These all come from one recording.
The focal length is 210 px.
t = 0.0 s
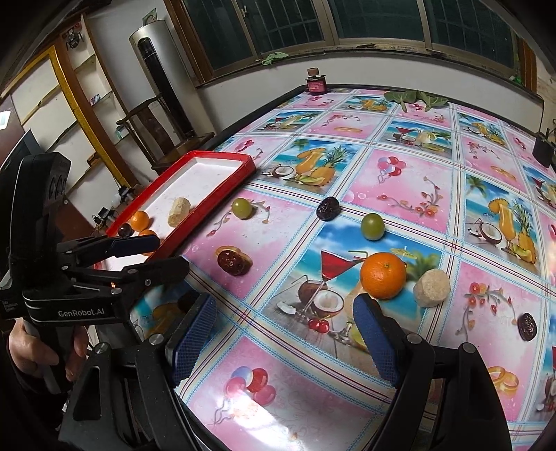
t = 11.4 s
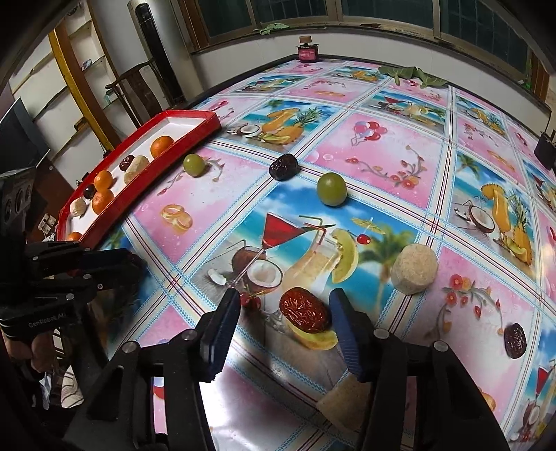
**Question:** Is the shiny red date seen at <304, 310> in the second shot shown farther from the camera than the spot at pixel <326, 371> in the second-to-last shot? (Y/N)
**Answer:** N

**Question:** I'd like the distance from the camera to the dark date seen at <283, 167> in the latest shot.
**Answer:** roughly 18.0 cm

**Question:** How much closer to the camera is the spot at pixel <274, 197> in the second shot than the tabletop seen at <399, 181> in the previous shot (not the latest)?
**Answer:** 5.2 cm

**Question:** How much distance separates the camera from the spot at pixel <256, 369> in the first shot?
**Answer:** roughly 14.6 cm

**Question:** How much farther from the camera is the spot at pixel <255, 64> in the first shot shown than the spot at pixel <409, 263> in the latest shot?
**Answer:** 112.6 cm

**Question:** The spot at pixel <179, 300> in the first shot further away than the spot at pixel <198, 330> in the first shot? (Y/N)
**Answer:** Y

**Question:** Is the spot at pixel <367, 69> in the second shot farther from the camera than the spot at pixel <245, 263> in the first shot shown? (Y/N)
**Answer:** Y

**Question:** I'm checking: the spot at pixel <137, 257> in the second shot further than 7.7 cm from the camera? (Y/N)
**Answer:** Y

